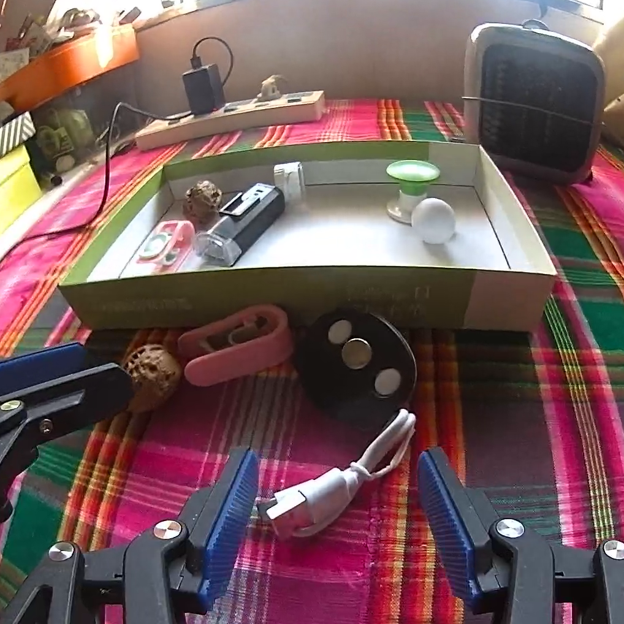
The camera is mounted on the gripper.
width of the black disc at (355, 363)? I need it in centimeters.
The black disc at (355, 363): about 4.6 cm.
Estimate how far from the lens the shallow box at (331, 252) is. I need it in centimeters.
Depth: 20.4 cm.
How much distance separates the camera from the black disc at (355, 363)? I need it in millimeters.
Close to 132 mm.
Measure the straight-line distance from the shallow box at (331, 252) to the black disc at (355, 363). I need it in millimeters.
It comes to 94 mm.
